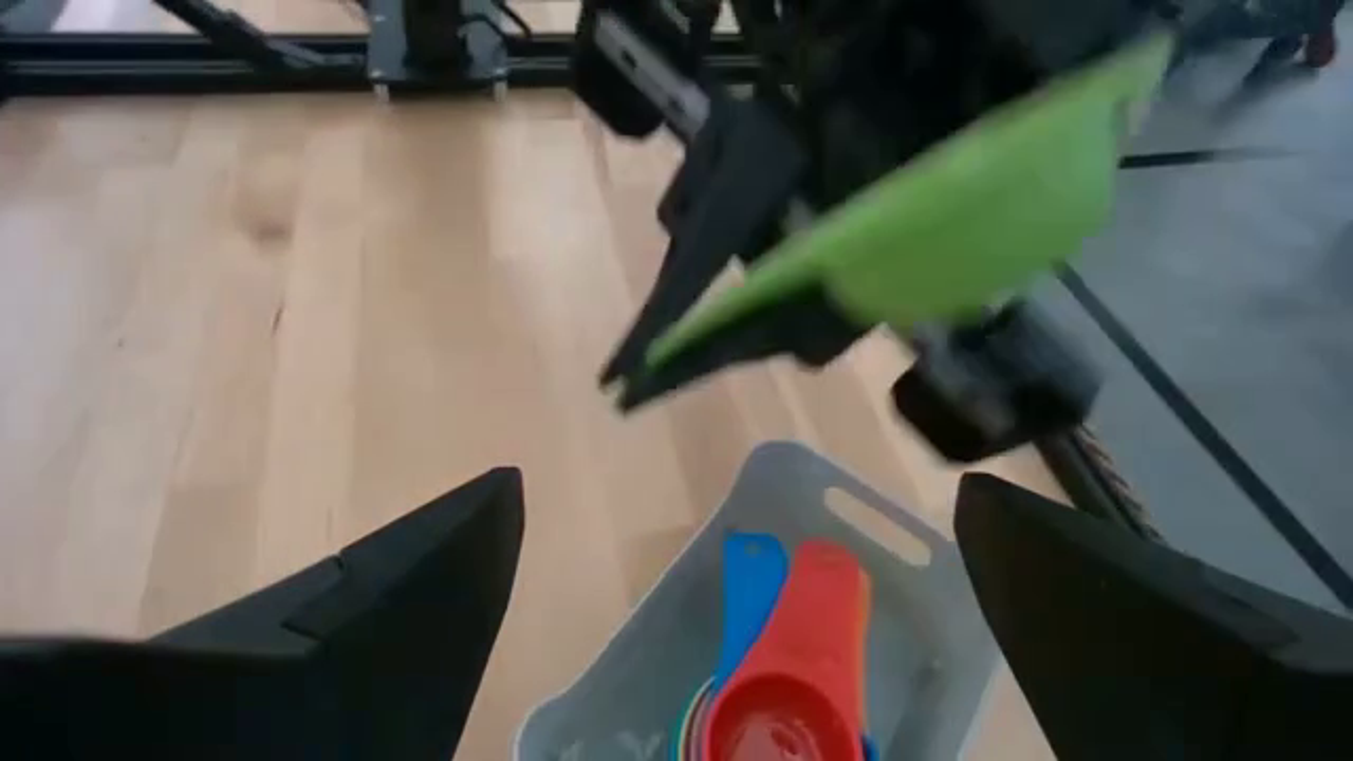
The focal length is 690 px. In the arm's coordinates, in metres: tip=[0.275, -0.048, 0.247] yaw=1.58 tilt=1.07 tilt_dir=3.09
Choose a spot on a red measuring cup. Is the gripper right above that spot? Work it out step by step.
Red measuring cup: at (800, 681)
Where the gripper would land: below the picture
Gap right in the picture ~ 0.061 m
Gap up in the picture ~ 0.031 m
Picture right, in the arm's axes = (cos(yaw), sin(yaw)) = (cos(1.58), sin(1.58)) = (-0.009, 1.000)
Picture up, in the arm's axes = (-sin(yaw), cos(yaw)) = (-1.000, -0.009)
Move = gap right * picture right + gap up * picture up = 0.061 * (-0.009, 1.000) + 0.031 * (-1.000, -0.009) = (-0.032, 0.061) m
New position = tip + move = (0.275, -0.048) + (-0.032, 0.061) = (0.243, 0.013) m
Length of the move = sqrt((-0.032)**2 + 0.061**2) = 0.069 m
Lined up (within 0.02 m)? 0.069 >= 0.02, so no
